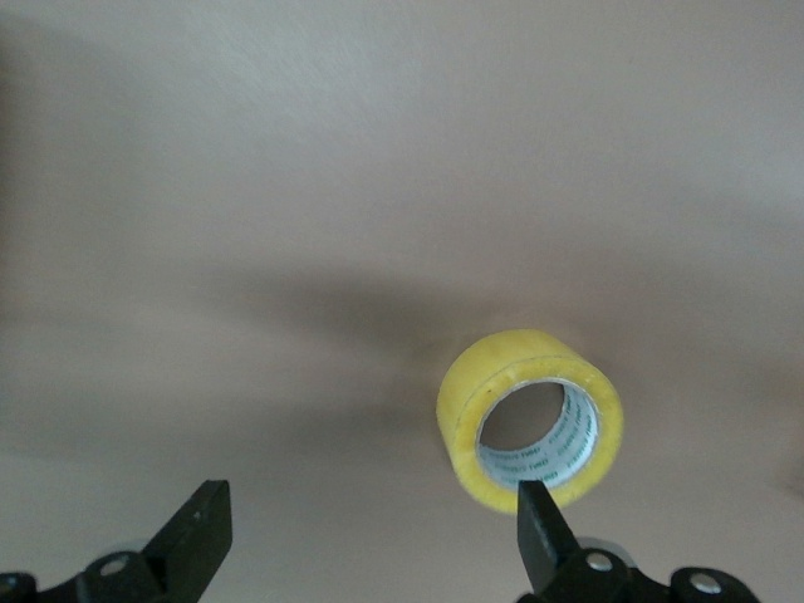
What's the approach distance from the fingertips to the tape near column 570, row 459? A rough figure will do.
16 centimeters.
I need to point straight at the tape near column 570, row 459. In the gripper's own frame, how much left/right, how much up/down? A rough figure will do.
12 centimeters to the right / 5 centimeters down.
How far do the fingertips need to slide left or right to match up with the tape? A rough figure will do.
12 centimeters to the right.
